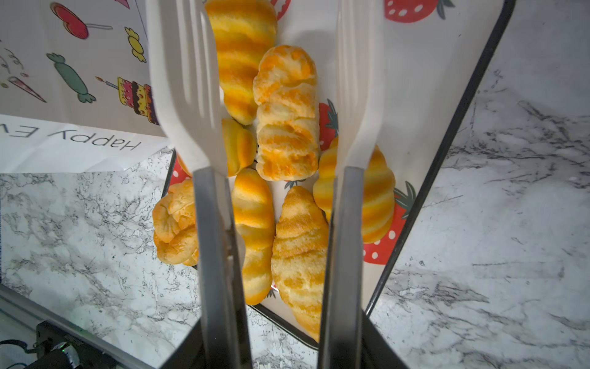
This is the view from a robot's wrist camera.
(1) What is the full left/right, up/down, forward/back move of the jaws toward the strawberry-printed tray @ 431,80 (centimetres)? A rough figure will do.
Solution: My fingers reach the strawberry-printed tray @ 431,80 once I move 13cm to the right, 8cm up and 13cm forward.
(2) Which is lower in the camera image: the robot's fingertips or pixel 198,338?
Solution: In the camera image, pixel 198,338 appears lower than the robot's fingertips.
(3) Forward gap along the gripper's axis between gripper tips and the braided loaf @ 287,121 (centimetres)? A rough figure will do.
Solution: The braided loaf @ 287,121 lies ahead of the gripper tips, along the gripper axis, by 12cm.
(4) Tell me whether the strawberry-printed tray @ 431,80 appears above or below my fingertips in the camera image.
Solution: The strawberry-printed tray @ 431,80 appears above the fingertips in the camera image.
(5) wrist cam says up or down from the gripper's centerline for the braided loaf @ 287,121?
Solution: To aim directly at the braided loaf @ 287,121, the end effector must shift, in its own camera frame, up.
